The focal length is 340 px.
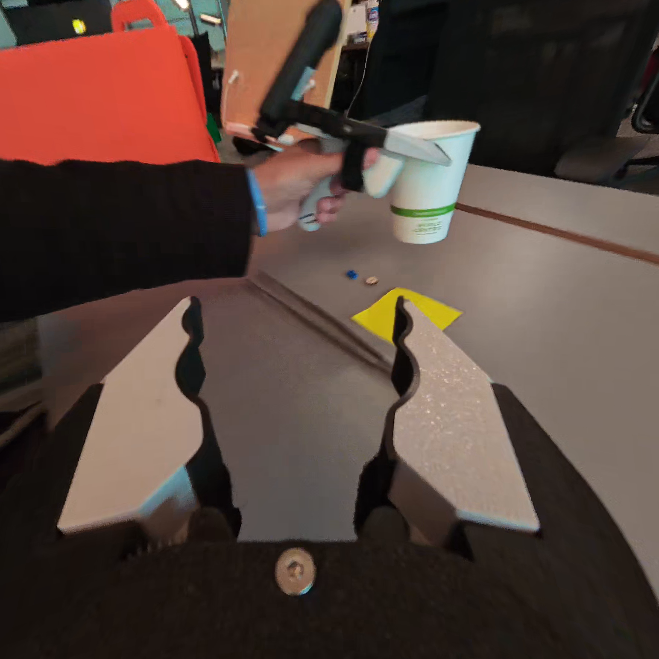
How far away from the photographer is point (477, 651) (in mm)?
43

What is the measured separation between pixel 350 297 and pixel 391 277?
0.194ft

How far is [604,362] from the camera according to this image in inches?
11.73

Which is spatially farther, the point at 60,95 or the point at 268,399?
the point at 60,95

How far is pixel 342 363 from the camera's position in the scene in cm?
32.3

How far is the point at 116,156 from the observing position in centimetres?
57.3

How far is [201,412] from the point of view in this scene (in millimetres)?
78

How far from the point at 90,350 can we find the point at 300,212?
28.5 centimetres

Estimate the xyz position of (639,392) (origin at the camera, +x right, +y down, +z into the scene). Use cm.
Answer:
(22.8, 4.7, 27.4)

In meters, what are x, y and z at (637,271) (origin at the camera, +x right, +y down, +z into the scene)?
(0.314, -0.059, 0.384)

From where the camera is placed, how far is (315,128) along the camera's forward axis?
1.085ft

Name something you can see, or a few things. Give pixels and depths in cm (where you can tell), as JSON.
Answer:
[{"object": "small toothed wheel", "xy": [371, 280], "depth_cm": 41.6}, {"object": "yellow sticky note", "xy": [427, 307]}]

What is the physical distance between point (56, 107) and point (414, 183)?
1.787ft

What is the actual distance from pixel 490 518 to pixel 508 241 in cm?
46.0

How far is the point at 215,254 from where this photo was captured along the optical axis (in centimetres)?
32.9

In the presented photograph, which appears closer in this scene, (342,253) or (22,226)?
(22,226)

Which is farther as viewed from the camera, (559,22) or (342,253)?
(559,22)

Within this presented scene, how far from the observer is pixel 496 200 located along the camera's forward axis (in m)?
0.550
